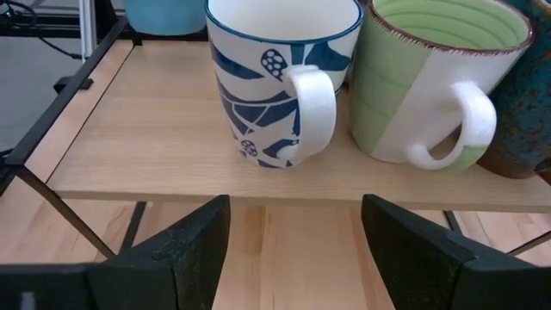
(1) Depth reading at the point at (392,109), in inches? Answer in JSON.
Solution: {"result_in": 6.8}
(2) Find how much deeper the point at (32,204) is than the point at (180,252) in this image. Measure in inches. Answer in JSON.
Solution: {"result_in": 11.2}
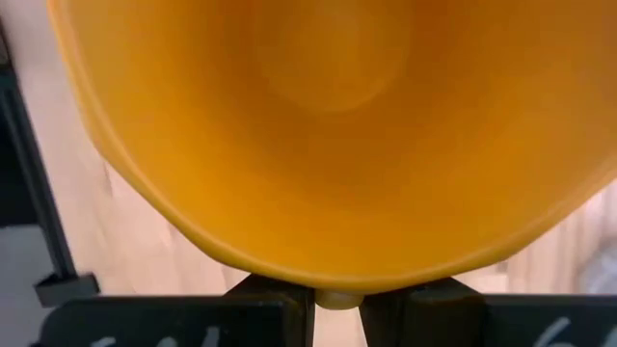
(3) Depth reading at the point at (17,32), in inches? Answer in JSON.
Solution: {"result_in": 10.7}
(4) Find how much deeper the point at (505,286) is than the point at (332,61) in this image. Measure in inches. Answer in JSON.
Solution: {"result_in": 8.9}
